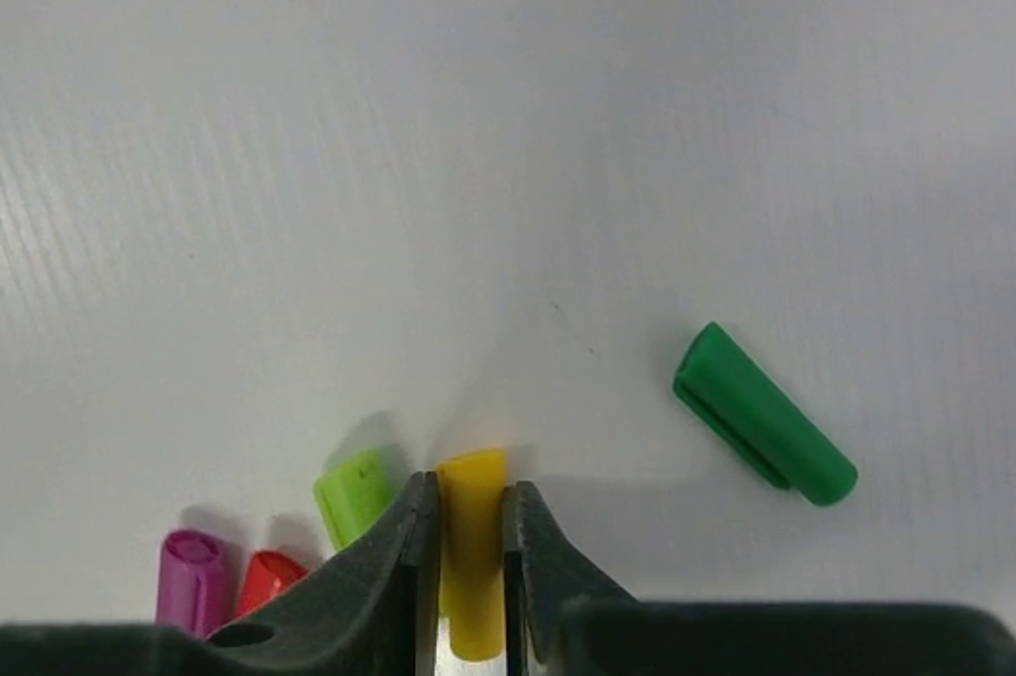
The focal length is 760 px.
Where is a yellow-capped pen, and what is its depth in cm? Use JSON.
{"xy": [474, 478], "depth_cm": 14.6}
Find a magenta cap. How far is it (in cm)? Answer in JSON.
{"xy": [194, 591], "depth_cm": 14.5}
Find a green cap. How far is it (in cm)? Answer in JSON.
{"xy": [721, 385], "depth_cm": 14.1}
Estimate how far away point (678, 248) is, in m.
0.145
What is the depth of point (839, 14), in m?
0.138
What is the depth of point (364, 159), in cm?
14.1
